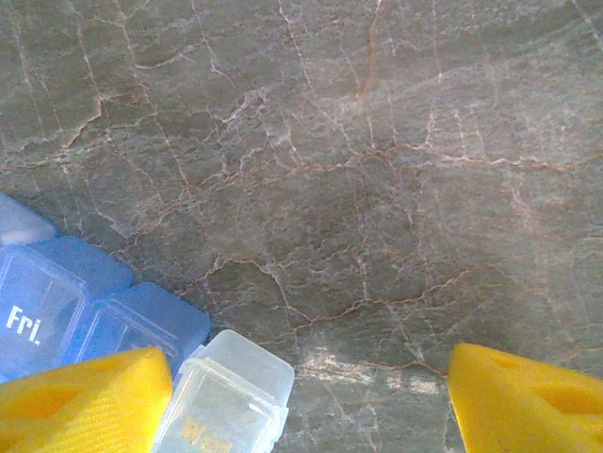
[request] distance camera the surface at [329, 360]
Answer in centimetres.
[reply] Approximately 10.9 cm.
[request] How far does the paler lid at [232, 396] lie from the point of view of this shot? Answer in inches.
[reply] The depth is 3.5 in.
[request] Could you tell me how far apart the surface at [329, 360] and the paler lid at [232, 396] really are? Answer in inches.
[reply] It's about 1.2 in.
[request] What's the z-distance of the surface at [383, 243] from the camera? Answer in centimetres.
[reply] Roughly 10.1 cm.
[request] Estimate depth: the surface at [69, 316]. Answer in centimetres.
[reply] That's 9.4 cm.
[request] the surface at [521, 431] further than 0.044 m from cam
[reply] Yes.
